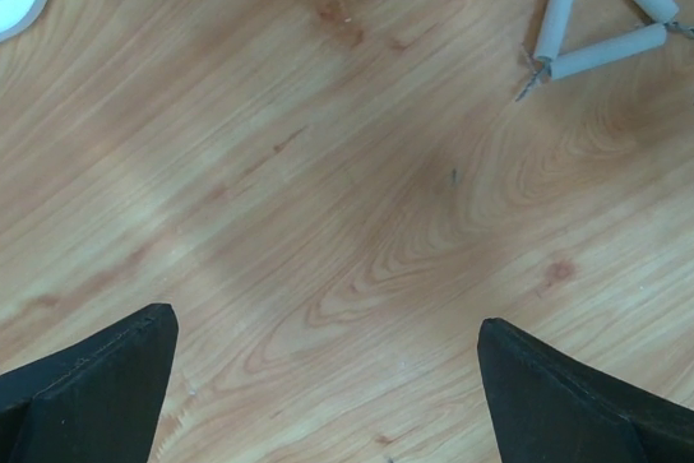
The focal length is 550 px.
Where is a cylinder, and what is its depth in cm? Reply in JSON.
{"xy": [646, 37], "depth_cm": 25.5}
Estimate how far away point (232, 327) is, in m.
0.295
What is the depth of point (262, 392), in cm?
30.2
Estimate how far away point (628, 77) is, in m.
0.267
